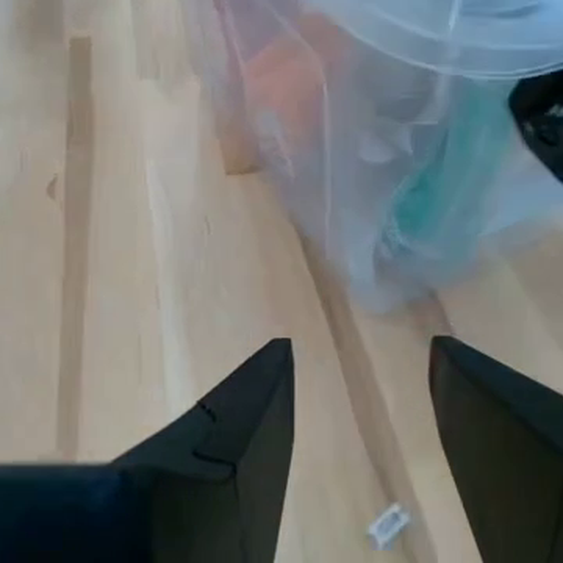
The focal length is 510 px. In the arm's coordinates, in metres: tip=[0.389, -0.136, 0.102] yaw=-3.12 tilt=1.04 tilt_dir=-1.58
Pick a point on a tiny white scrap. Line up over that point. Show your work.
Tiny white scrap: pixel (391, 523)
Going straight down, the gripper lands at: (321, 509)
Error right in the image ≈ 0.026 m
Error up in the image ≈ -0.004 m
Image right, in the arm's axes = (cos(yaw), sin(yaw)) = (cos(-3.12), sin(-3.12)) = (-1.000, -0.022)
Image up, in the arm's axes = (-sin(yaw), cos(yaw)) = (0.022, -1.000)
Move = error right · image right + error up · image up = 0.026 · (-1.000, -0.022) + (-0.004) · (0.022, -1.000) = (-0.026, 0.003) m
New position = tip + move = (0.389, -0.136) + (-0.026, 0.003) = (0.363, -0.133) m
Length of the move = √((-0.026)² + 0.003²) = 0.026 m
Lined up before moving (within 0.02 m)? 0.026 ≥ 0.02, so no
